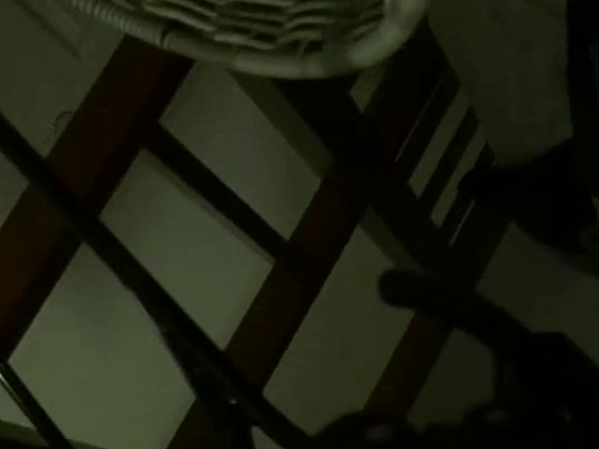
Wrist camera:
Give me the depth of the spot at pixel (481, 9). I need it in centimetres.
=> 70.5 centimetres
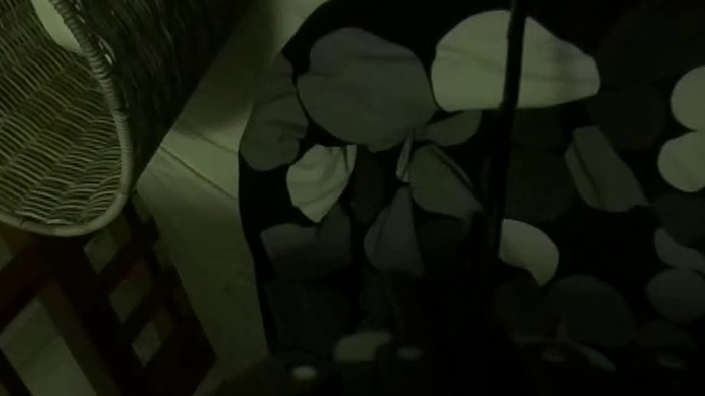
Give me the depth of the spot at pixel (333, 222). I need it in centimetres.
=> 71.2 centimetres
